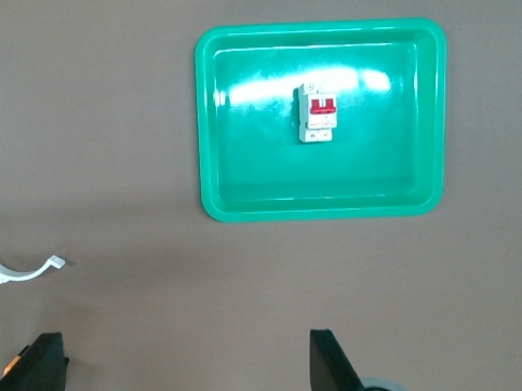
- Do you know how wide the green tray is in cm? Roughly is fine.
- Approx. 33 cm
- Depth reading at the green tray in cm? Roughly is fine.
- Approx. 59 cm
